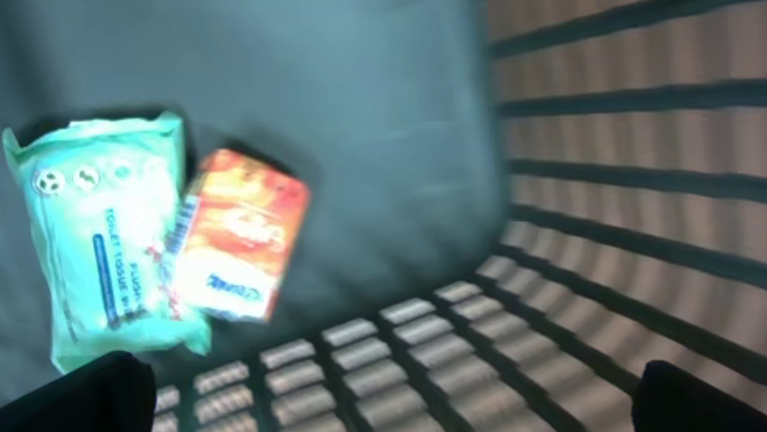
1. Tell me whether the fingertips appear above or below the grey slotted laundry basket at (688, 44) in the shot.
In the shot, the fingertips are below the grey slotted laundry basket at (688, 44).
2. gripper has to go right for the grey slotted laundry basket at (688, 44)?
yes
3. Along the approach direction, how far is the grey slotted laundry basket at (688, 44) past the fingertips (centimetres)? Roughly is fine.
The grey slotted laundry basket at (688, 44) is 13 cm ahead.
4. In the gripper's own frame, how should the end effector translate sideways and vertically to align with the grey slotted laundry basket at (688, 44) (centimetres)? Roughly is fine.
Aligning the claw with the grey slotted laundry basket at (688, 44) in the tool frame takes 11 cm right and 4 cm up.
